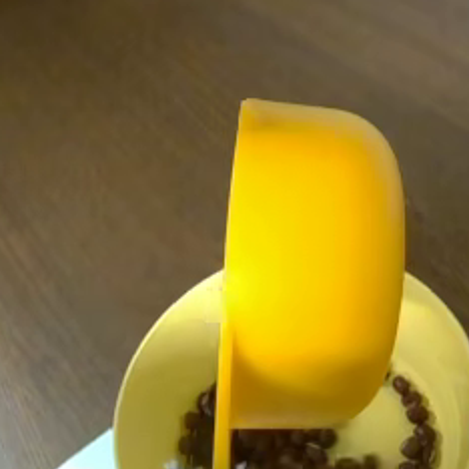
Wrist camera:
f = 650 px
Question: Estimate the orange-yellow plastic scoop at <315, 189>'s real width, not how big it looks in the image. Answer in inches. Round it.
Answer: 1 in

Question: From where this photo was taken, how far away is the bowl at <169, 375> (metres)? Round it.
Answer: 0.24 m

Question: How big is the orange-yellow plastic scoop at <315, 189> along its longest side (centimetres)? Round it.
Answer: 6 cm

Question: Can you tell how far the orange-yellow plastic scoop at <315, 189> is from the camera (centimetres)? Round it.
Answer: 10 cm

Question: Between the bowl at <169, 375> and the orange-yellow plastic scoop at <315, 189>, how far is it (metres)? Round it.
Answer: 0.15 m

